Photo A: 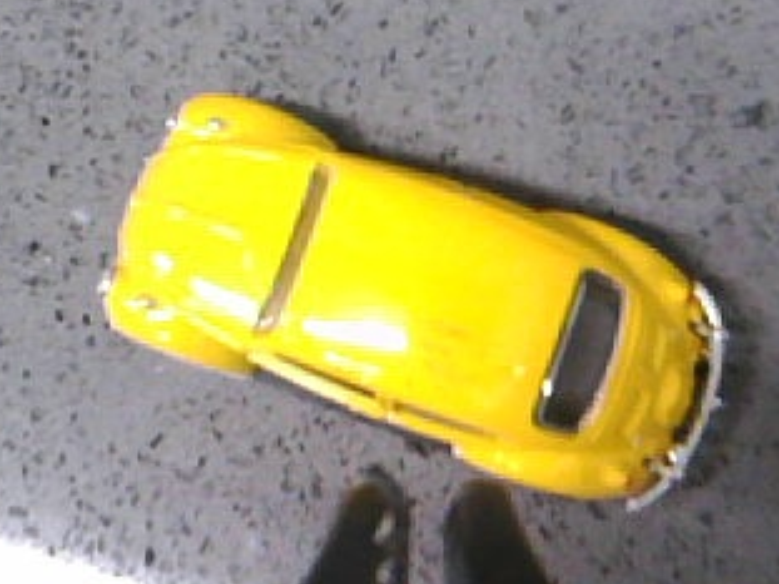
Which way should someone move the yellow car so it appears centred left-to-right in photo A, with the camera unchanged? Left
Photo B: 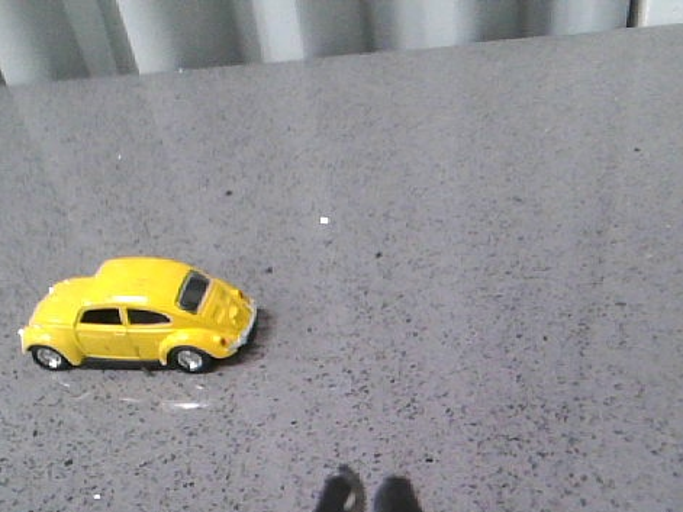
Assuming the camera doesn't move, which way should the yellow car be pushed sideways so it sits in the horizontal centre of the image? Right
